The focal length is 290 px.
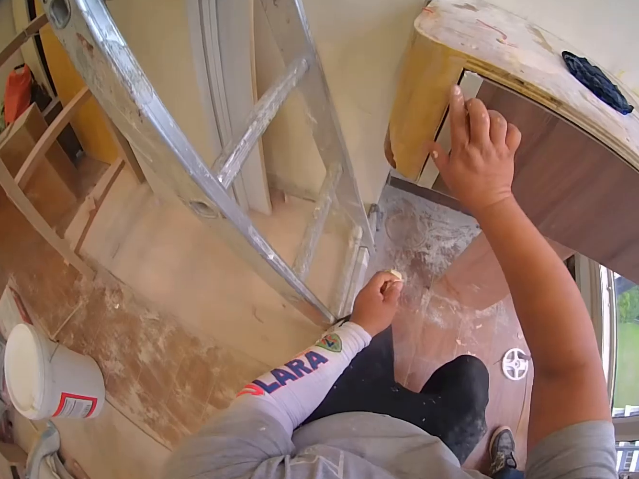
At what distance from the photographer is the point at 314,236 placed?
0.588 metres

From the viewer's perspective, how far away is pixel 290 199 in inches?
44.97

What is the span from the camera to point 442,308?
93.5cm

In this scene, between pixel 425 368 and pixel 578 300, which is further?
pixel 425 368

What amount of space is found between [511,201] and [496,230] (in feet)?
0.148

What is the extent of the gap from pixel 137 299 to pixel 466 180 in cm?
112.0

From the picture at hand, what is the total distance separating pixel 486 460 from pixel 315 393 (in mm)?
749

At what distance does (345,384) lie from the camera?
49.2 centimetres

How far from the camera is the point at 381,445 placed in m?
0.296

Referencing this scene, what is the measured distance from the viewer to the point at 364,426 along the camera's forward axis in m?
0.355

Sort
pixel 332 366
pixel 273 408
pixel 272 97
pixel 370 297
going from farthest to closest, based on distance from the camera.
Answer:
pixel 370 297, pixel 332 366, pixel 272 97, pixel 273 408

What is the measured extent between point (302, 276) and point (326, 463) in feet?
1.163

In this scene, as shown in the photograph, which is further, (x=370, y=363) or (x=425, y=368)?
(x=425, y=368)

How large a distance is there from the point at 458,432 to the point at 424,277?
618 millimetres

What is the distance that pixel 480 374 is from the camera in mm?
561

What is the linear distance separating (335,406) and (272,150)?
2.748 ft

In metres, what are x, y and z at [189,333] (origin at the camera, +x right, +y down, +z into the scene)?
(-0.458, 0.311, 0.905)

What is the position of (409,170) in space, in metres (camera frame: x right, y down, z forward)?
(0.147, -0.116, 0.460)

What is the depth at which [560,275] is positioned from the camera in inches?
9.39

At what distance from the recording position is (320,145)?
62.2 cm

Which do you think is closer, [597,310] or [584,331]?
[584,331]

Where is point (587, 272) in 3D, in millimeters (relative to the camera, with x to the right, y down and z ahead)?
(1054, 123, 801)

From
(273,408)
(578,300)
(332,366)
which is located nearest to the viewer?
(578,300)
